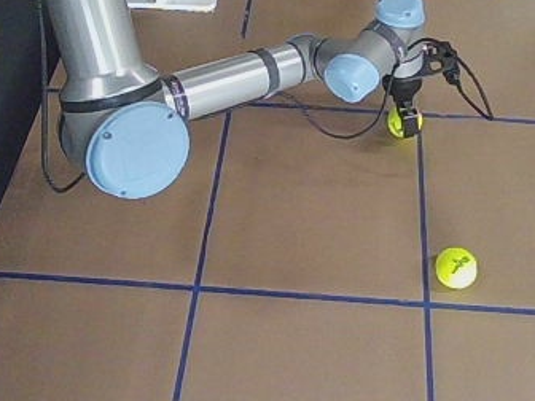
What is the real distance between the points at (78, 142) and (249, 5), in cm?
82.3
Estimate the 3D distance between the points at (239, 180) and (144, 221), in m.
0.193
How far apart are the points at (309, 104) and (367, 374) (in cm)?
55.1
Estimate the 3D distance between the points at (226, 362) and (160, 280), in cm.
18.5
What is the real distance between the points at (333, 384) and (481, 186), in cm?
46.1
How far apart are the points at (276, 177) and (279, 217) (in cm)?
8.5
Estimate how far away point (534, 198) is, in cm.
112.2
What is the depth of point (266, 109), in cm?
124.2
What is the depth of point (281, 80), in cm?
95.2
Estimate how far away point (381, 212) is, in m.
1.106
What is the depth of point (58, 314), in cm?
99.7
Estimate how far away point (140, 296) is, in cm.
101.1
